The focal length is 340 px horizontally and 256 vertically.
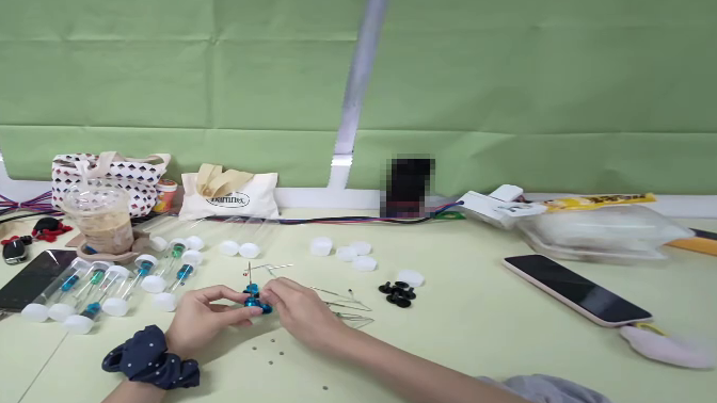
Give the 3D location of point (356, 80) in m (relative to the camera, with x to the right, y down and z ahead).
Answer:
(-0.012, -0.294, 0.693)

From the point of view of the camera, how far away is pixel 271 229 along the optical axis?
640mm

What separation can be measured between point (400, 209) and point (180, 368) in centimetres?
60.1

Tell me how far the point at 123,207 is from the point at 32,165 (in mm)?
324

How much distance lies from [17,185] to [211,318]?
652 mm

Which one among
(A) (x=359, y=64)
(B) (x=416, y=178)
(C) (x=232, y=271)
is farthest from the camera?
(B) (x=416, y=178)

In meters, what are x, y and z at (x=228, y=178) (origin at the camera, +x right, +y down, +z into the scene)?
(-0.245, -0.064, 0.633)

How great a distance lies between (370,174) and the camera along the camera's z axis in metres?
0.75

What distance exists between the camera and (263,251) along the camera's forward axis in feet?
1.88

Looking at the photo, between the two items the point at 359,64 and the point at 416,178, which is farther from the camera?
the point at 416,178

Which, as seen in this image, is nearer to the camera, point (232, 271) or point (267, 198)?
point (232, 271)

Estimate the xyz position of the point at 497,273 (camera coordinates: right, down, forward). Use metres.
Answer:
(0.200, 0.153, 0.638)

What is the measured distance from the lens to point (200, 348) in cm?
32.9

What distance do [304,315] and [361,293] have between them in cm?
16.7

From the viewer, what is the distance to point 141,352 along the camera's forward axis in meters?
0.27

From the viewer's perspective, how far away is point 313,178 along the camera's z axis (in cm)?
71.5

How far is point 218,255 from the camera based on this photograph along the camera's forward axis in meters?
0.53

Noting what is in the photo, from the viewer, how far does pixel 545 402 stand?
40.8cm

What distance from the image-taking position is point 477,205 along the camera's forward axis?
2.485 feet

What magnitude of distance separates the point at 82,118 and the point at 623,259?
1.02 meters

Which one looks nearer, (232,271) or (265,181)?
(232,271)

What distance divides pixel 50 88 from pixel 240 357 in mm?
693

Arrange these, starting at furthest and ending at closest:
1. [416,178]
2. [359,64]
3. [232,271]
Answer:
[416,178] > [359,64] > [232,271]
